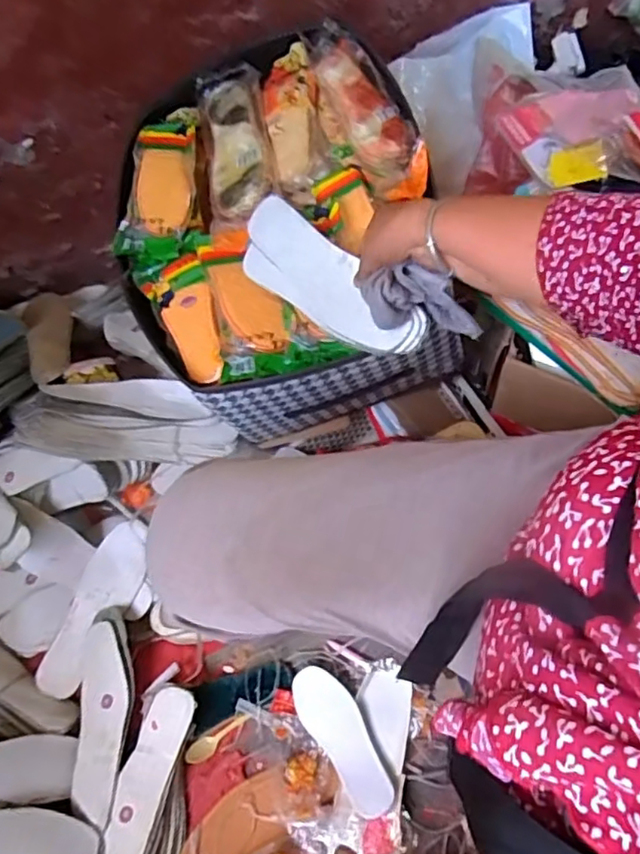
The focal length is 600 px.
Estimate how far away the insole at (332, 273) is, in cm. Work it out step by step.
Edge pixels: (248, 220), (412, 352)
Real span: about 21.0 cm
Span in pixels = sqrt((412 - 248)^2 + (352 - 220)^2) = 211 px
Depth = focal length * real span / span in pixels = 600 * 21.0 / 211 = 59.7 cm
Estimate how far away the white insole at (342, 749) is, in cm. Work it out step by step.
Edge pixels: (303, 668), (389, 810)
Real span: about 19.5 cm
Span in pixels = sqrt((389 - 303)^2 + (810 - 668)^2) = 166 px
Depth = focal length * real span / span in pixels = 600 * 19.5 / 166 = 70.5 cm
